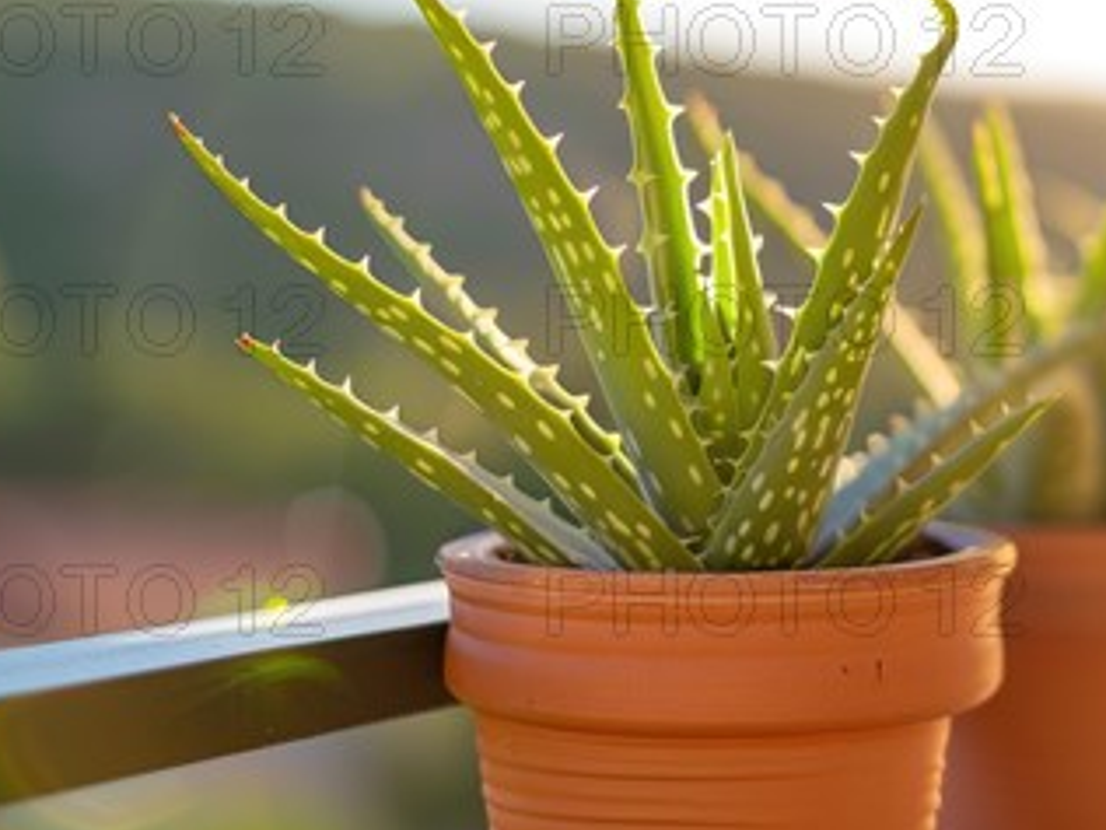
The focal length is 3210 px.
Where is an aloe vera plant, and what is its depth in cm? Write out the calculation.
Location: (663, 355)
Edges: (180, 138), (999, 453)
Size in pixels = √((999 − 180)² + (453 − 138)²) = 877 px
True size ≈ 20.5 cm
Depth = focal length × true size ÷ size in pixels = 3210 × 20.5 ÷ 877 = 75.0 cm
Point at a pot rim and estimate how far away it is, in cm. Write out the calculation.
Location: (516, 572)
Edges: (439, 565), (1006, 544)
Size in pixels = √((1006 − 439)² + (565 − 544)²) = 567 px
True size ≈ 13.6 cm
Depth = focal length × true size ÷ size in pixels = 3210 × 13.6 ÷ 567 = 77.0 cm
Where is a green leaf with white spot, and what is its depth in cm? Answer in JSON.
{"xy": [589, 278], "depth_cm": 74.0}
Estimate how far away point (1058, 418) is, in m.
0.91
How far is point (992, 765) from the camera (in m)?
0.91
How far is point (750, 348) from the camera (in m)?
0.77
